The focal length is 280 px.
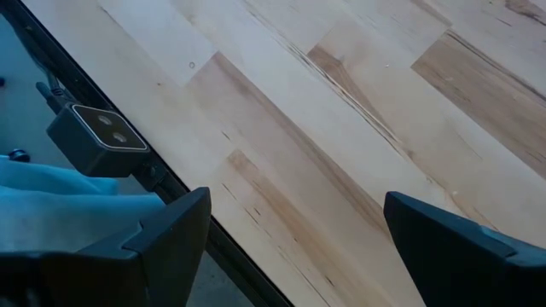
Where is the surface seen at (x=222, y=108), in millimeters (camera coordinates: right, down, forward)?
(-45, -36, 222)

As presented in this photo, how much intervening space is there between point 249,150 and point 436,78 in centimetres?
14.7

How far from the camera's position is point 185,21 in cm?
23.4

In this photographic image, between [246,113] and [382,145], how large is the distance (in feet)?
0.344

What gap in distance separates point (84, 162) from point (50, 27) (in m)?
0.170

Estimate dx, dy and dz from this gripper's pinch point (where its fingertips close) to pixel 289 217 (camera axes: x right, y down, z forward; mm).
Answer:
(-2, 30, 98)

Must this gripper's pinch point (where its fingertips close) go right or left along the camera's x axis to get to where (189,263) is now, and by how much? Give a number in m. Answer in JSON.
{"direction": "left", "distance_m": 0.038}

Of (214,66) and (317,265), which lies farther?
(214,66)

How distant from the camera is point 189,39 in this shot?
232 mm

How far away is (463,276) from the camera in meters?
0.069

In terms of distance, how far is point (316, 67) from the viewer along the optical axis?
0.213m

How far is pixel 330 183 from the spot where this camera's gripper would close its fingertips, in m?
0.099

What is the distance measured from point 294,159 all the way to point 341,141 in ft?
0.123

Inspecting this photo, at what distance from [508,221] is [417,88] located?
108 mm

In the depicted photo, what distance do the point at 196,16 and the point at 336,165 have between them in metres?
0.169

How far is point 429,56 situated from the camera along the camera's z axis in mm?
201

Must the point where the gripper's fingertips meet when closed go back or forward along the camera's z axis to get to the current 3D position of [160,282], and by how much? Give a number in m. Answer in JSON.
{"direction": "back", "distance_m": 0.040}

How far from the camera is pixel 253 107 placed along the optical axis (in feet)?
0.717

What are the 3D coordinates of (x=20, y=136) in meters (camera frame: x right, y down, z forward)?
(-1.306, -0.082, 1.388)

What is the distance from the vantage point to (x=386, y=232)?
196 mm

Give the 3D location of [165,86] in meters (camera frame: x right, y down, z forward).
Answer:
(-0.095, -0.056, 0.232)

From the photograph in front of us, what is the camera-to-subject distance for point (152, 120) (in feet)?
0.758

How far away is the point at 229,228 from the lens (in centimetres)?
21.3

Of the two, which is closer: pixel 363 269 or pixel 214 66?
pixel 363 269
